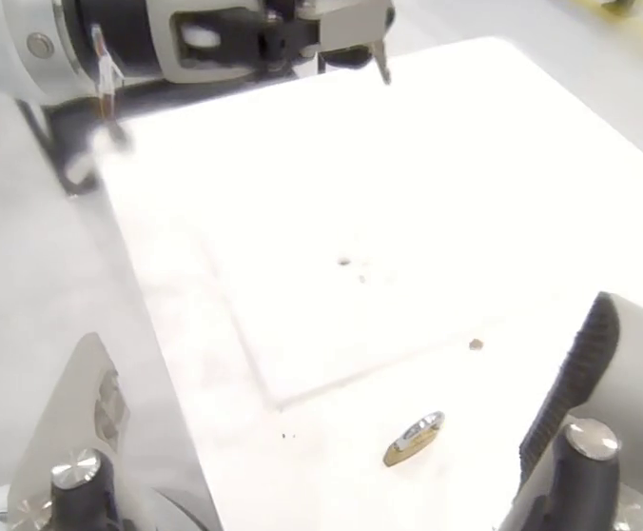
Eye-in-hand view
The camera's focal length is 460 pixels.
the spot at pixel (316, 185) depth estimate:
0.492m
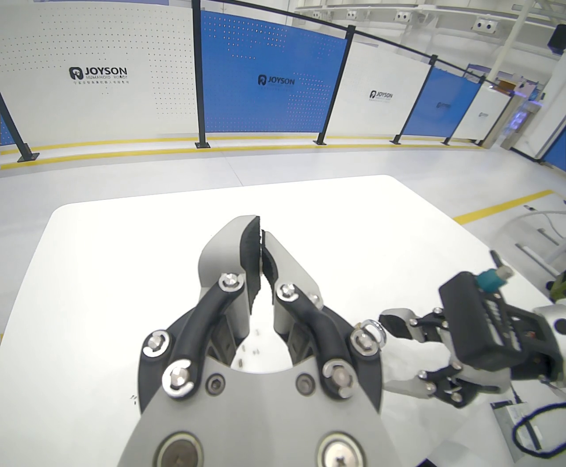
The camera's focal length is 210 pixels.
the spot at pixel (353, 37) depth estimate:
1.957m
